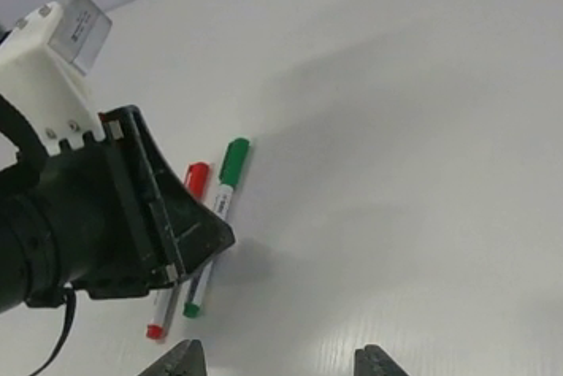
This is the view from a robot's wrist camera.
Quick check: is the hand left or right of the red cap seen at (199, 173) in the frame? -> Right
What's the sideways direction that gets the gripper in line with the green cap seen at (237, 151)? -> Left
